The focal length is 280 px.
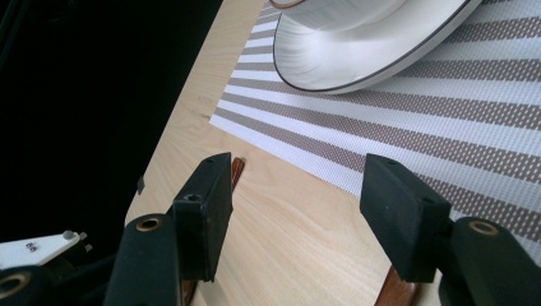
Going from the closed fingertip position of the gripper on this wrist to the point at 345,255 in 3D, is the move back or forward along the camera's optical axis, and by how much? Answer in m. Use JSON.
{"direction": "forward", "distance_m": 0.055}

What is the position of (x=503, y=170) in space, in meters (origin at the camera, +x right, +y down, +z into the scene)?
(0.105, 0.007, 0.123)

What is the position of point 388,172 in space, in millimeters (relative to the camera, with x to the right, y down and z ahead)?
(37, 6, 86)

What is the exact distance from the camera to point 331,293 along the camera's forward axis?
0.166 meters

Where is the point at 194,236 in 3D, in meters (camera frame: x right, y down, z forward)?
(-0.020, 0.022, 0.073)

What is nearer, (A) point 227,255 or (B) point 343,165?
(B) point 343,165

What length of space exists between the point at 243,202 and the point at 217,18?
0.410 m

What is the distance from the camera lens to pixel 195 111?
1.474 ft

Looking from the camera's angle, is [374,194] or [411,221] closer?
[411,221]

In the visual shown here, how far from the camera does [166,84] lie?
1016 millimetres

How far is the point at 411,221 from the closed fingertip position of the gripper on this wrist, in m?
0.050

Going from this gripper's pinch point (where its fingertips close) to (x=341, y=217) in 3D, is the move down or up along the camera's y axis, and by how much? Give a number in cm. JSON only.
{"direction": "down", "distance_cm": 3.3}

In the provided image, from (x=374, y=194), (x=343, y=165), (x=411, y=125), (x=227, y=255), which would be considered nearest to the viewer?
(x=374, y=194)

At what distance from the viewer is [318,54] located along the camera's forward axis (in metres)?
0.238

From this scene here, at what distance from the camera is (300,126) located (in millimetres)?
239

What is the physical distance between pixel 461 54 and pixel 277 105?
158 mm

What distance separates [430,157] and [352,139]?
5.4 centimetres

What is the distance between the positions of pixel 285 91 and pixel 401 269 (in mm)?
220

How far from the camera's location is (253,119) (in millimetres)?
304

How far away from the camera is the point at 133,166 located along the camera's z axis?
1.005 meters

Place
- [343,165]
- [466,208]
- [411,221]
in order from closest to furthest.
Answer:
[411,221]
[466,208]
[343,165]

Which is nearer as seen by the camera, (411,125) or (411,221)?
(411,221)

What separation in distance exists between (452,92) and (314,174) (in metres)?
0.101

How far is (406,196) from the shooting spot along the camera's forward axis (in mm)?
75

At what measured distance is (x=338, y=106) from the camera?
0.212m

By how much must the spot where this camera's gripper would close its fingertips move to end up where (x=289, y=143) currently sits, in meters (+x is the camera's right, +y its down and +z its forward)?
(0.008, -0.017, 0.131)

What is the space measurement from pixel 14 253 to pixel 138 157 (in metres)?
0.842
